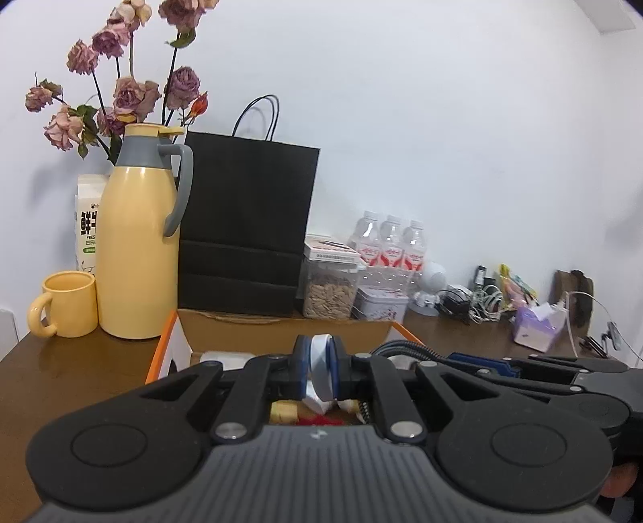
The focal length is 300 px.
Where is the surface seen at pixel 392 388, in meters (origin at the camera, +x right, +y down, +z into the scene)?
(0.020, 0.034, 0.078)

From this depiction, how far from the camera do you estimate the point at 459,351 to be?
0.549 m

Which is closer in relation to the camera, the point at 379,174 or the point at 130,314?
the point at 130,314

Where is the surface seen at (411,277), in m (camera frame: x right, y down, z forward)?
(0.224, 0.021, 0.716)

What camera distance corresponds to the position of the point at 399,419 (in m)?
0.063

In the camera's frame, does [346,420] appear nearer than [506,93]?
Yes

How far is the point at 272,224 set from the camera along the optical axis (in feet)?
1.772

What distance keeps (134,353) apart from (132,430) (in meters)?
0.380

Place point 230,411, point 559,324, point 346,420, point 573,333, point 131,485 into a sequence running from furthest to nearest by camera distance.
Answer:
1. point 573,333
2. point 559,324
3. point 346,420
4. point 230,411
5. point 131,485

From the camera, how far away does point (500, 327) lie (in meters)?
0.717

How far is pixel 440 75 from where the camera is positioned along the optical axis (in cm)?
64.2

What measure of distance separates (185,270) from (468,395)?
1.747ft

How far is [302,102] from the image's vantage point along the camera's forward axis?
591 mm

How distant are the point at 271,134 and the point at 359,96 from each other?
0.751 feet

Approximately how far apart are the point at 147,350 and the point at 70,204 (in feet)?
1.478

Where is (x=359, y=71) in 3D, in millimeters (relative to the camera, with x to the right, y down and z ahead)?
(92, -468, 597)

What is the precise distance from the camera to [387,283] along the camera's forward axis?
0.700 meters

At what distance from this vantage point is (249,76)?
21.47 inches

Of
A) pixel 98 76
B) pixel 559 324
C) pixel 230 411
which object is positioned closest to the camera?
pixel 230 411

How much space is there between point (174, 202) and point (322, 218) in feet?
1.180

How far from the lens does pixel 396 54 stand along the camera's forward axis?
0.602 metres

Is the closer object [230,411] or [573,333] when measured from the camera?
[230,411]

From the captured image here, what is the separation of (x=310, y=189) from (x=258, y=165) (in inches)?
4.13
